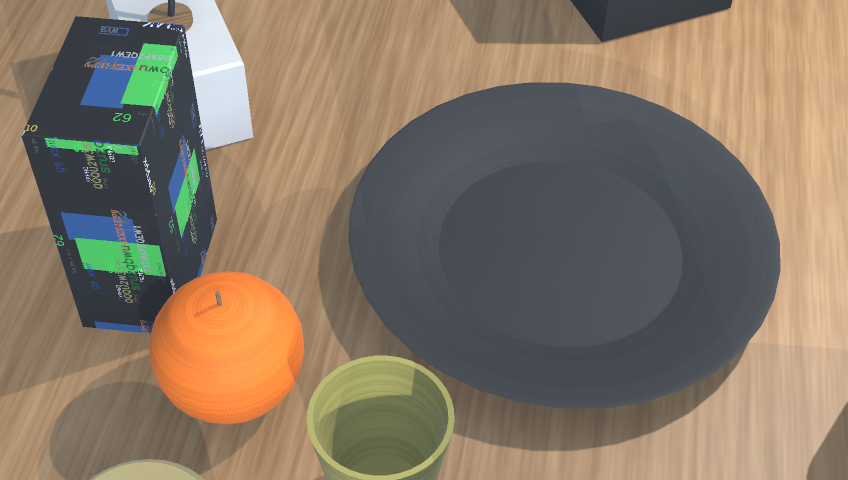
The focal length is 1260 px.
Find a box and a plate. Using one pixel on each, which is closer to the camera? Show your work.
Box: at (123, 169), depth ≈ 63.7 cm
Plate: at (564, 245), depth ≈ 78.9 cm
Compare the depths: 63.7 < 78.9
Answer: box
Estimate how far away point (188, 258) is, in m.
0.740
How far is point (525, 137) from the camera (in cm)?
84.3
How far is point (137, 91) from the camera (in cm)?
64.7
